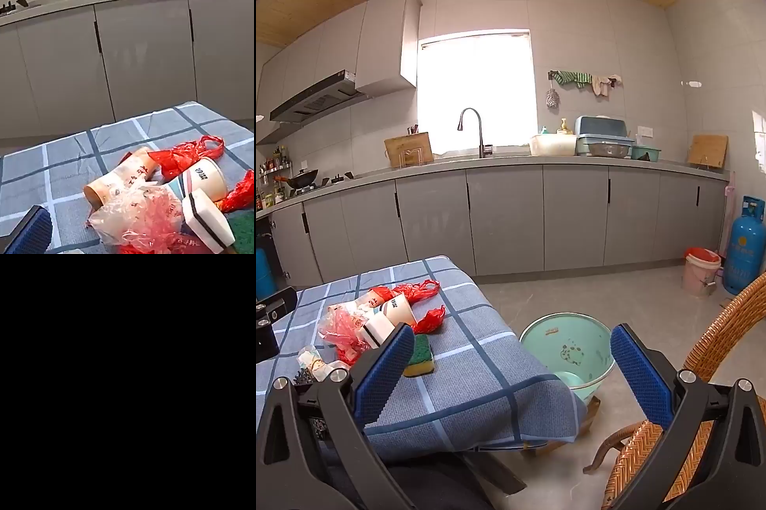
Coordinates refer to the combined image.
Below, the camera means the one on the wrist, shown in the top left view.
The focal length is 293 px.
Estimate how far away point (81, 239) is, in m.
0.362
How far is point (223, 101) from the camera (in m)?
1.426
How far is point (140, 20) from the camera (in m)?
1.252
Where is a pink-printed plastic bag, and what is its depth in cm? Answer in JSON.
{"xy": [138, 215], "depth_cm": 28.2}
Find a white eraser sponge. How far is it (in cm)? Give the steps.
Pixel: (207, 220)
Endpoints: (194, 233), (220, 211)
Size in pixels = sqrt((220 - 194)^2 + (233 - 211)^2) = 34 px
Real size ≈ 3.5 cm
Depth = focal length * real size / size in pixels = 293 * 3.5 / 34 = 30.2 cm
